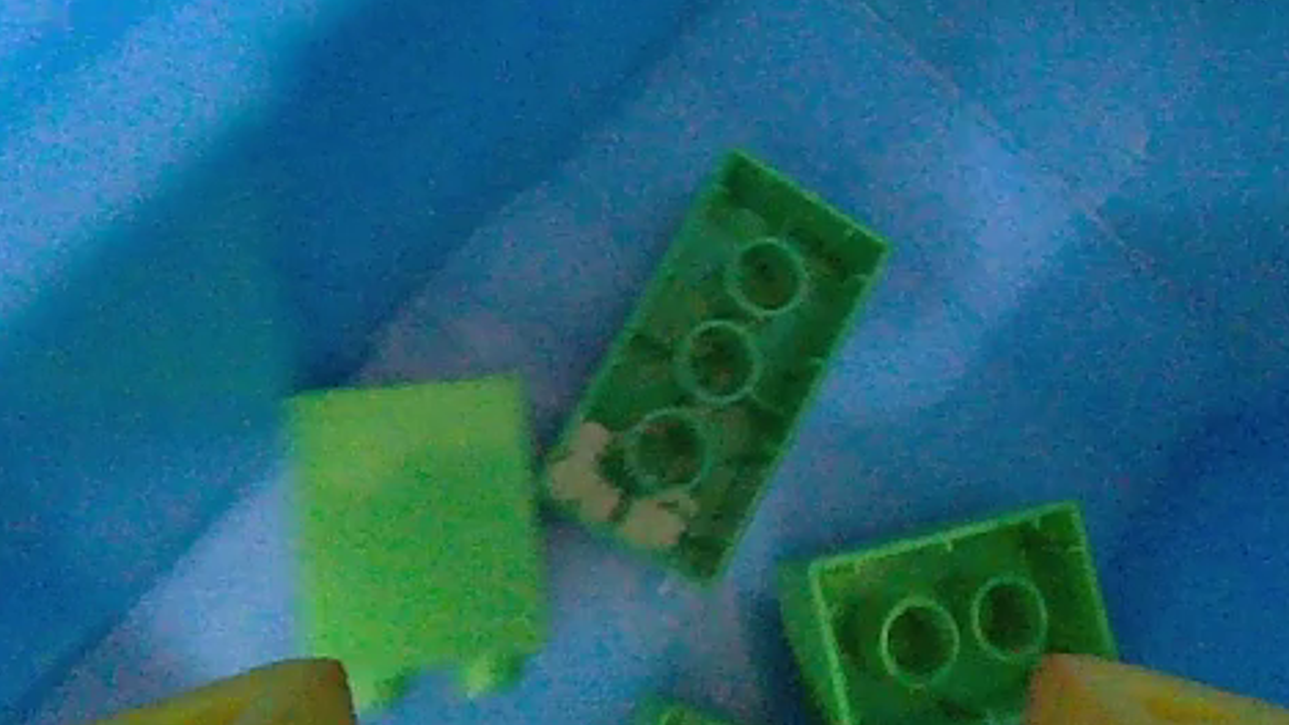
> Is the short green plastic brick @ (413, 473) wider than 6 cm across?
No
> Left or right: which way does the longer green plastic brick @ (663, 459) travel to reach the short green plastic brick @ (413, 473) in this shot?
Left
> I need to know whether the longer green plastic brick @ (663, 459) is too wide for fingers that open to 2 cm. Is it?
Yes
